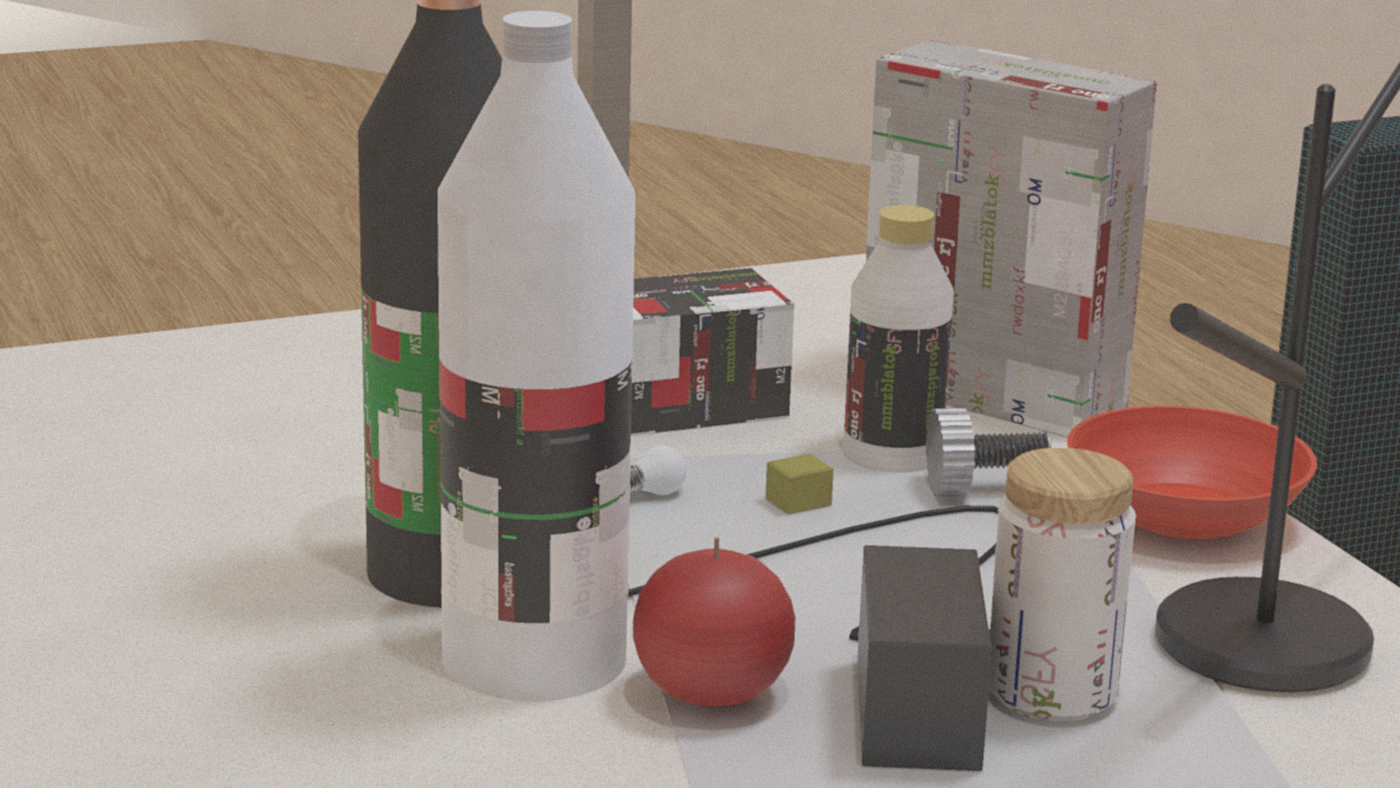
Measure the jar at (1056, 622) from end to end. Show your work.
Real span ~ 12.5 cm
Opposite edges: (1048, 720), (1072, 448)
Apparent span = sqrt((1072 - 1048)**2 + (720 - 448)**2) = 273 px
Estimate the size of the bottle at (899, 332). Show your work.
Real span ~ 15.0 cm
Opposite edges: (891, 472), (907, 205)
Apparent span = sqrt((907 - 891)**2 + (472 - 205)**2) = 267 px
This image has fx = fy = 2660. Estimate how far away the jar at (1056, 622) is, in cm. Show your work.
Distance = focal length * real span / apparent span = 2660 * 12.5 / 273 = 121.8 cm
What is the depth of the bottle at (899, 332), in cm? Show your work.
Distance = focal length * real span / apparent span = 2660 * 15.0 / 267 = 149.4 cm
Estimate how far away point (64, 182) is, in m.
4.78
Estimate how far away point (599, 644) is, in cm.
123.7
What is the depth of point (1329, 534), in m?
2.81
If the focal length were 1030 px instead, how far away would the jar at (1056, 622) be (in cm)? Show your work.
Distance = focal length * real span / apparent span = 1030 * 12.5 / 273 = 47.2 cm
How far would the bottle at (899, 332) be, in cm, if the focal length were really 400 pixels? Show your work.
Distance = focal length * real span / apparent span = 400 * 15.0 / 267 = 22.5 cm
